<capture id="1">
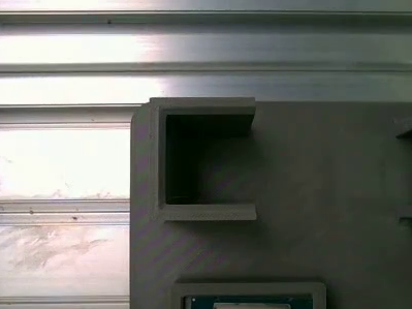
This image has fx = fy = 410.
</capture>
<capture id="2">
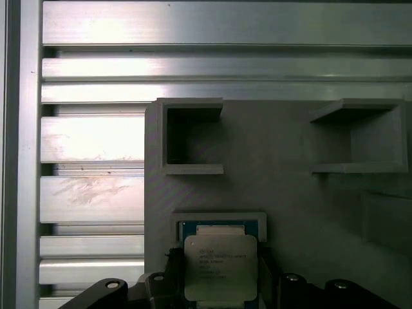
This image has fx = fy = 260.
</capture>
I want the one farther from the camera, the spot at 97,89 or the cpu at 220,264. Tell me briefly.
I'd go with the spot at 97,89.

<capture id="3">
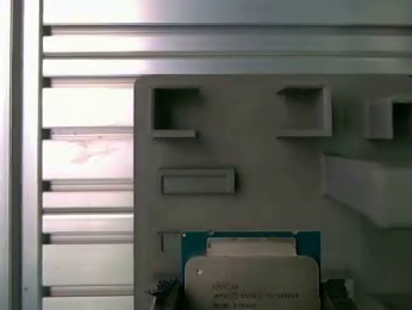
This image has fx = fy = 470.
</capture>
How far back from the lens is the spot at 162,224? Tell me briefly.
That's 36.1 cm.

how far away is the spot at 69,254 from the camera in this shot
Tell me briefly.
Its depth is about 37.1 cm.

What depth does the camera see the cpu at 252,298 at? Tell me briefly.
Estimated at 15.1 cm.

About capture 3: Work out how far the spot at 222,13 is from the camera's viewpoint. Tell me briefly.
About 36.1 cm from the camera.

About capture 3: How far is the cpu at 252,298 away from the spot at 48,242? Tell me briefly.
About 26.0 cm apart.

